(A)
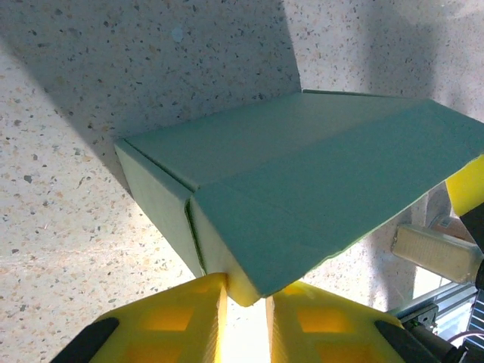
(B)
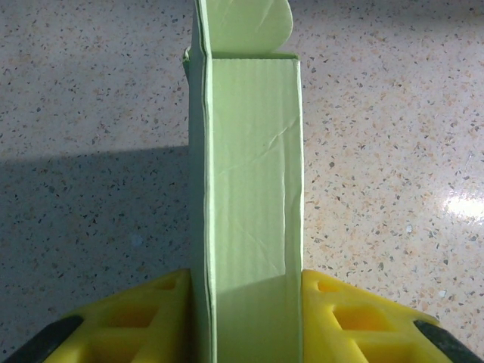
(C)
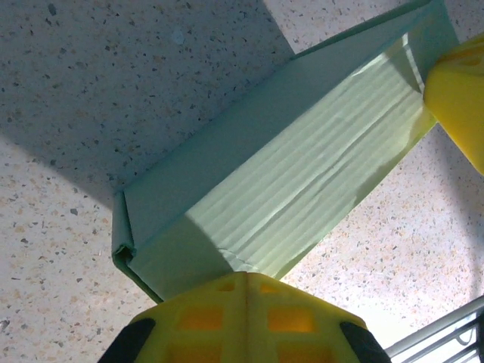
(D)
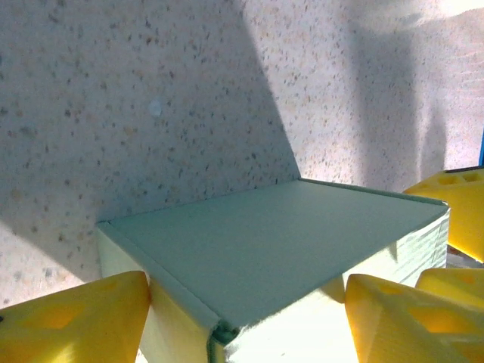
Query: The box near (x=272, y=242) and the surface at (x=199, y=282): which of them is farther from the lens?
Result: box near (x=272, y=242)
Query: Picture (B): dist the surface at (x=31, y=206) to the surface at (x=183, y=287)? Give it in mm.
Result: 176
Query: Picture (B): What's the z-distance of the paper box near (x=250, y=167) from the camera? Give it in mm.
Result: 81
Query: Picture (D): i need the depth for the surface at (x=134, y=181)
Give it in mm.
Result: 149
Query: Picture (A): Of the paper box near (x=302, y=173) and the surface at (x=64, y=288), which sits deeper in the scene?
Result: surface at (x=64, y=288)
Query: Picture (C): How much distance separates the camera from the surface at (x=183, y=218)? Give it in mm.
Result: 82
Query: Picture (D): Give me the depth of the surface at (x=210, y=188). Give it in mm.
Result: 179
